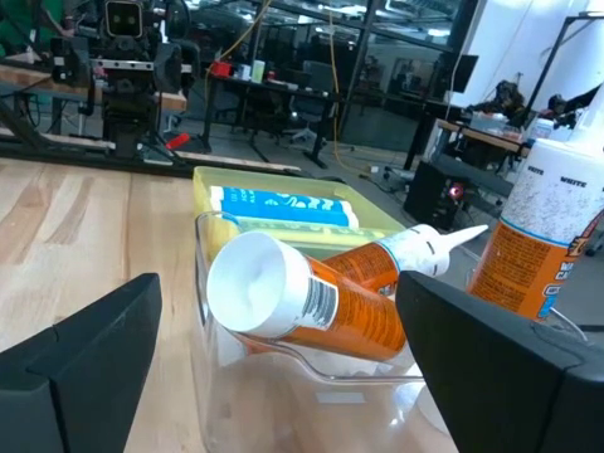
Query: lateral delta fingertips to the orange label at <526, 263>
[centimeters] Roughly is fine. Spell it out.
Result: Right: sixteen centimetres
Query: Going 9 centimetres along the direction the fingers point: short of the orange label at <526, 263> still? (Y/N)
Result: Y
